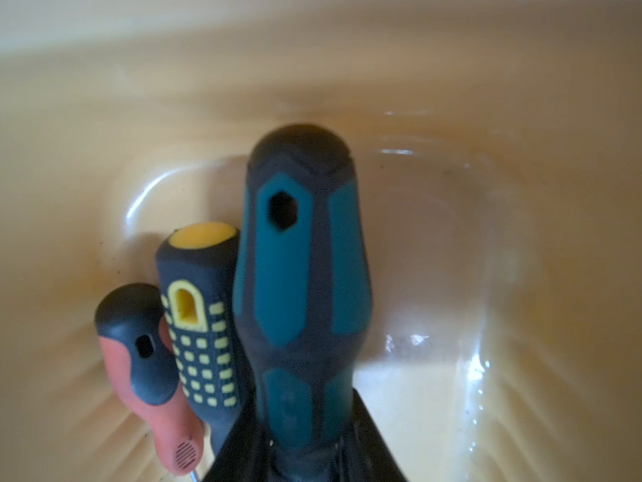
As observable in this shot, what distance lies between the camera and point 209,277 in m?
0.074

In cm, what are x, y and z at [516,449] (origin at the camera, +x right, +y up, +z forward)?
(7.1, -7.2, 10.5)

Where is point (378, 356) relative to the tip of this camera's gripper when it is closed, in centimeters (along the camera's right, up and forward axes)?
(2.7, 1.1, 0.8)

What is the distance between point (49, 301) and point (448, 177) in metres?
0.126

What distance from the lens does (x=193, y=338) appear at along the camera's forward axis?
3.11 inches

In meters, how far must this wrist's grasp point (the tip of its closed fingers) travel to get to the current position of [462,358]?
0.058

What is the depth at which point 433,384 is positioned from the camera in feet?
0.342

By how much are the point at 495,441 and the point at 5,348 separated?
0.539 feet

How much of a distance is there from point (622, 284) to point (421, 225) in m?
0.045

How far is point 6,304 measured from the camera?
0.066 metres

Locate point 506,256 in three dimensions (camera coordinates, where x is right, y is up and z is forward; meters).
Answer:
(0.056, -0.005, 0.087)

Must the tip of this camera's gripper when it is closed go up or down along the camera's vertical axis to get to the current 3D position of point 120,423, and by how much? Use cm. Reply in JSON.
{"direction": "down", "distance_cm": 2.0}

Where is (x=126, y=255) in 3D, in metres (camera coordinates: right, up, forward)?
(-0.073, -0.005, 0.095)

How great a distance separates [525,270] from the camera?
0.087 meters

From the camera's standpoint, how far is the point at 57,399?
0.084 metres

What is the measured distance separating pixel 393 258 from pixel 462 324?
3.3 centimetres

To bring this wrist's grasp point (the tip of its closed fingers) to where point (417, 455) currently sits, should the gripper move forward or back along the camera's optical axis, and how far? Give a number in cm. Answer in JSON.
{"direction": "forward", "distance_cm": 2.0}

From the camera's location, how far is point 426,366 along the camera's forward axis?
10.2cm

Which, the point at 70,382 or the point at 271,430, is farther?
the point at 70,382

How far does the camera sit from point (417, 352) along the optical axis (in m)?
0.101

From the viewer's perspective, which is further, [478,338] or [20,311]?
[478,338]

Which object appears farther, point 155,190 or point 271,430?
point 155,190

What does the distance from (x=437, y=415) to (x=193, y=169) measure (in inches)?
4.85

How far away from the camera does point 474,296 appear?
0.303ft
